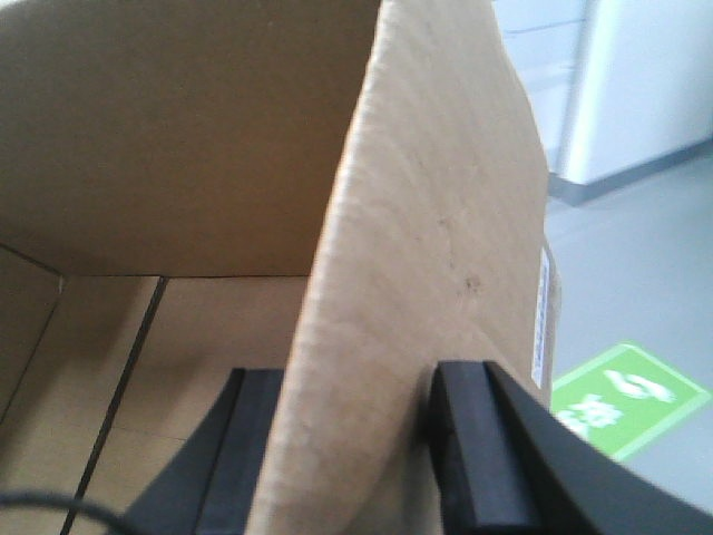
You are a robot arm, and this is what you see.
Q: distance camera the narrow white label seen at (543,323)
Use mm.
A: The camera is 220 millimeters from the narrow white label seen at (543,323).
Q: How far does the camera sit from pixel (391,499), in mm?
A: Estimated at 95 millimeters.
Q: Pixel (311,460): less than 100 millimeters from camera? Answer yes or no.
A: Yes
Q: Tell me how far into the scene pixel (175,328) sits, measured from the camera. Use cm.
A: Roughly 40 centimeters.
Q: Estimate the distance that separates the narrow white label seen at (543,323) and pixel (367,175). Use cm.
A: 15 centimeters
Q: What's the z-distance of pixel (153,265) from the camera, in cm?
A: About 38 centimeters from the camera.
